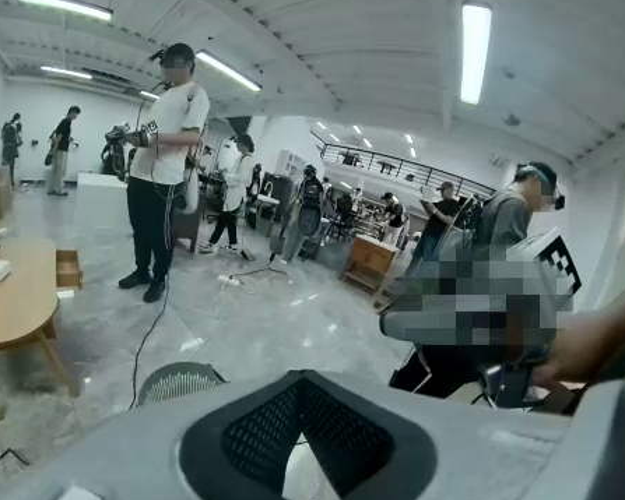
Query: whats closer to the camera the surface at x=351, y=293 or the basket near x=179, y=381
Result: the basket near x=179, y=381
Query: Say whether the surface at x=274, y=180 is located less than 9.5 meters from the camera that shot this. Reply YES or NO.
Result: YES
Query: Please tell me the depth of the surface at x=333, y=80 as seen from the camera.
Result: 2.75 meters
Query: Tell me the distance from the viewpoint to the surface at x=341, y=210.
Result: 4.62 meters
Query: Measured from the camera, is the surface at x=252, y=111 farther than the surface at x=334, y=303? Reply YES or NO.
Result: YES
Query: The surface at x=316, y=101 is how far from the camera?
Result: 3.47 meters
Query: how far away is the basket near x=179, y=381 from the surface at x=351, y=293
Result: 2.36 meters
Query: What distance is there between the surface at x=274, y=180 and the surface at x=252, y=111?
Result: 1.91 meters
